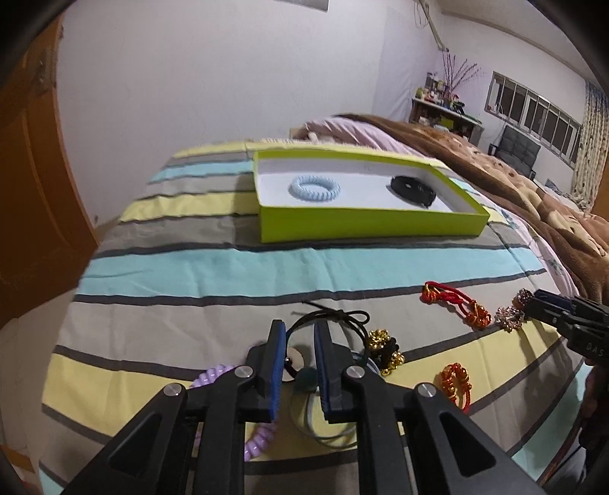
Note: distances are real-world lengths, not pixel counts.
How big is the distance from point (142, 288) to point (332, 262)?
0.494ft

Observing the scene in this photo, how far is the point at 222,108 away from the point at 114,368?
1267mm

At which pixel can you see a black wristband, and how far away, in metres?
(413,189), 0.271 metres

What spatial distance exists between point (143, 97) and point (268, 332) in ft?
3.923

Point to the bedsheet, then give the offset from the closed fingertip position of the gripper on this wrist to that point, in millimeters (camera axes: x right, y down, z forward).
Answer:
[228, 267], offset (-55, -34, 40)

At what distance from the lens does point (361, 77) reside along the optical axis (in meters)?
1.292

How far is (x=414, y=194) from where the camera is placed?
26.9 centimetres

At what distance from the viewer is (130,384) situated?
97 mm

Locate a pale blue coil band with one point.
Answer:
(315, 187)

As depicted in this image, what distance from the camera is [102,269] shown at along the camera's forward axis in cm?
15.3

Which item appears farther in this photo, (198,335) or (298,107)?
(298,107)

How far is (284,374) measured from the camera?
0.392 feet

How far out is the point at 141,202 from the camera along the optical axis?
22.8 centimetres

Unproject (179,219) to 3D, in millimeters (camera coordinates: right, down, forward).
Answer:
(-122, -45, 206)

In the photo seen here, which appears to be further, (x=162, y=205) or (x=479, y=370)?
(x=162, y=205)

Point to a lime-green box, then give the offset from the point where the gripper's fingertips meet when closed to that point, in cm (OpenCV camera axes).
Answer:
(365, 225), offset (5.5, -7.0, 6.5)

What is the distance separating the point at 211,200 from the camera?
0.237 meters

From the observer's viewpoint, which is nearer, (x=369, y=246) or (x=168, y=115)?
(x=369, y=246)

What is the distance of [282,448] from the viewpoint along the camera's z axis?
0.294 ft

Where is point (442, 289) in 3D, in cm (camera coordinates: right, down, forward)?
(11.8, 2.0, 17.1)

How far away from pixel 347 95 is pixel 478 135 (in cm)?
150.4
